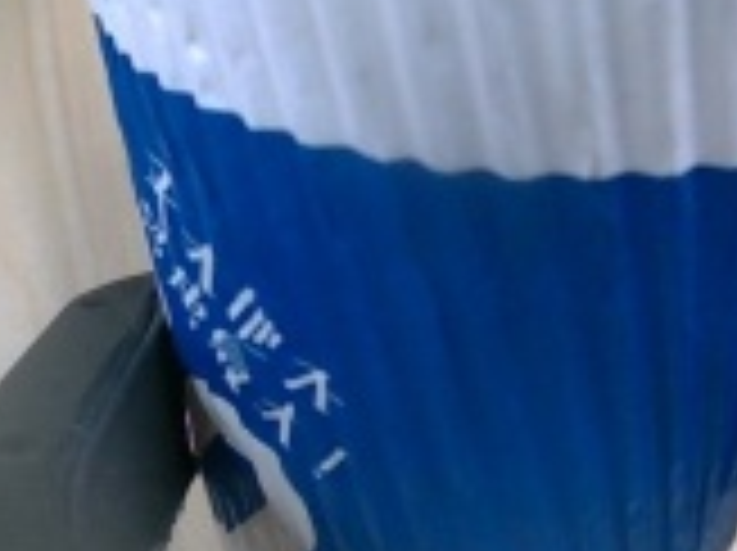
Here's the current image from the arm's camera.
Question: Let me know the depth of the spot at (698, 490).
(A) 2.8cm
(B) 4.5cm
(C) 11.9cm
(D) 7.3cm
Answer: D

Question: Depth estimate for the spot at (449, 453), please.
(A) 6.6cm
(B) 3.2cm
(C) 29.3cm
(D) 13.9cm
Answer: A

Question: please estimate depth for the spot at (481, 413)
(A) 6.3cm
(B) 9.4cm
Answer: A

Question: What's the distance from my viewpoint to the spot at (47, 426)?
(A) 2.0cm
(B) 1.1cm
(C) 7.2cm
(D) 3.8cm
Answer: C

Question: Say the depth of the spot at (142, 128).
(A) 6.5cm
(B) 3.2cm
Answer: A

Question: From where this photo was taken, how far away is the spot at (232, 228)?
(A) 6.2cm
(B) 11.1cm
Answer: A

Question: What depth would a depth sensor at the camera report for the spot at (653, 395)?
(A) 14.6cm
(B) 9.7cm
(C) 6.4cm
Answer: C

